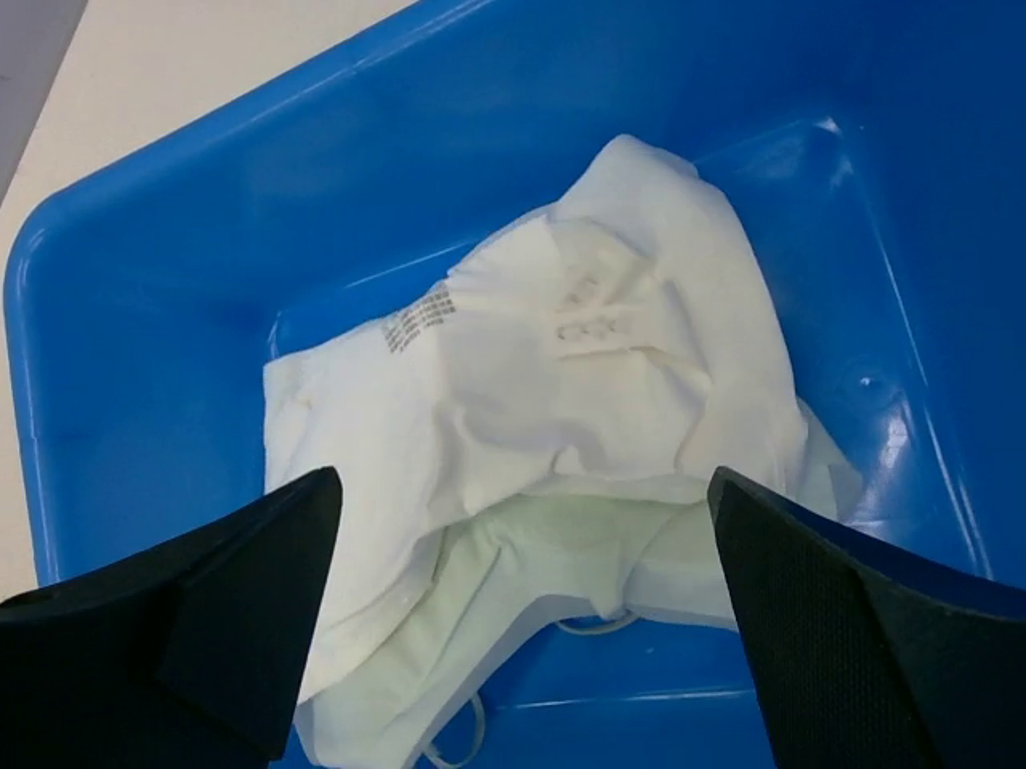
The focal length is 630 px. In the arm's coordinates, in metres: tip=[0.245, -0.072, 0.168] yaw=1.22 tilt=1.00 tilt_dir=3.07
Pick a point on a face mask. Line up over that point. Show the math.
Face mask: pixel (529, 369)
Going straight down, the gripper lands at: (631, 455)
Gap right in the picture ≈ -0.042 m
Gap up in the picture ≈ 0.035 m
Picture right, in the arm's axes = (cos(yaw), sin(yaw)) = (cos(1.22), sin(1.22)) = (0.344, 0.939)
Picture up, in the arm's axes = (-sin(yaw), cos(yaw)) = (-0.939, 0.344)
Move = gap right × picture right + gap up × picture up = -0.042 × (0.344, 0.939) + 0.035 × (-0.939, 0.344) = (-0.047, -0.027) m
New position = tip + move = (0.245, -0.072) + (-0.047, -0.027) = (0.198, -0.099) m
Length of the move = √((-0.047)² + (-0.027)²) = 0.054 m
Lined up already (within 0.02 m)? 0.054 ≥ 0.02, so no
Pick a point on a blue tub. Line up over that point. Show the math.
Blue tub: pixel (175, 241)
Going straight down, the gripper lands at: (631, 455)
Gap right in the picture ≈ -0.196 m
Gap up in the picture ≈ 0.096 m
Picture right, in the arm's axes = (cos(yaw), sin(yaw)) = (cos(1.22), sin(1.22)) = (0.344, 0.939)
Picture up, in the arm's axes = (-sin(yaw), cos(yaw)) = (-0.939, 0.344)
Move = gap right × picture right + gap up × picture up = -0.196 × (0.344, 0.939) + 0.096 × (-0.939, 0.344) = (-0.158, -0.151) m
New position = tip + move = (0.245, -0.072) + (-0.158, -0.151) = (0.087, -0.223) m
Length of the move = √((-0.158)² + (-0.151)²) = 0.219 m
Lined up already (within 0.02 m)? 0.219 ≥ 0.02, so no
